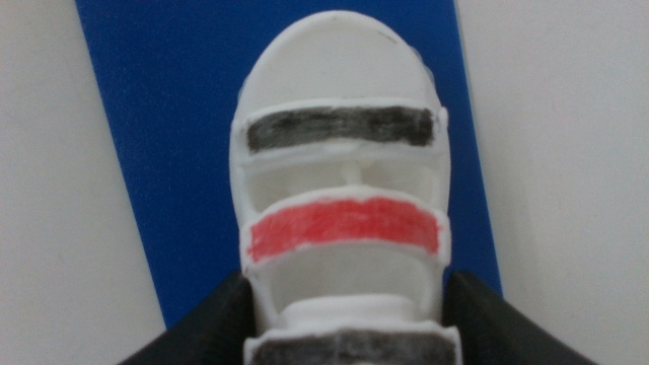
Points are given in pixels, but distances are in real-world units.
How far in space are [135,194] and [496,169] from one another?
0.112 metres

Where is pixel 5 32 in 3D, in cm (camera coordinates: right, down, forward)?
(-9.2, -4.3, 13.2)

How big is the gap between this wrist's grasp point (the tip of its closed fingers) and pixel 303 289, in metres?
0.029

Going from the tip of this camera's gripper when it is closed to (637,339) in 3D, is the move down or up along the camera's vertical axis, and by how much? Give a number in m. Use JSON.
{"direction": "down", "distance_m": 0.022}

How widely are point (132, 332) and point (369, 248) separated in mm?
93

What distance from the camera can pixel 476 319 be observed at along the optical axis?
0.319 feet

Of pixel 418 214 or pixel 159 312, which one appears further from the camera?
pixel 159 312

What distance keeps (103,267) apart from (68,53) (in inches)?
2.55

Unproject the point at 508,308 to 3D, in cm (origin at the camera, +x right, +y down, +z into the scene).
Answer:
(3.8, 2.7, 9.6)

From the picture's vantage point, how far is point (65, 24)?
0.437ft

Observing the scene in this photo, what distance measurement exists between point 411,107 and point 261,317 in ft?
0.184

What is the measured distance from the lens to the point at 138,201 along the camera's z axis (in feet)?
0.468

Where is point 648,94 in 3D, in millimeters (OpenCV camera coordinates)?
(100, -27, 141)

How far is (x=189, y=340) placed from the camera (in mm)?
81

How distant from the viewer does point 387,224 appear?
0.310 feet

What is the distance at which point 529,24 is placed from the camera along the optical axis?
0.136 metres

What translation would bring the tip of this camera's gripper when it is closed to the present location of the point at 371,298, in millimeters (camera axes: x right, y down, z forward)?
(2, -9, -31)

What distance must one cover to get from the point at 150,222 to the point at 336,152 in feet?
0.246

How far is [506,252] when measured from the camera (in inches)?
5.80

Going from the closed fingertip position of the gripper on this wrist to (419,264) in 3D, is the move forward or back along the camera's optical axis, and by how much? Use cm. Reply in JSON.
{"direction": "back", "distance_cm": 2.1}

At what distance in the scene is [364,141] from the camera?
0.099m

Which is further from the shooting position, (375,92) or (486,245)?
(486,245)

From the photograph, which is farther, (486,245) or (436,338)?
(486,245)

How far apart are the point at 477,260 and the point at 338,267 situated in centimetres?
7.8

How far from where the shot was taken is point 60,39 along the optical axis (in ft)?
0.438
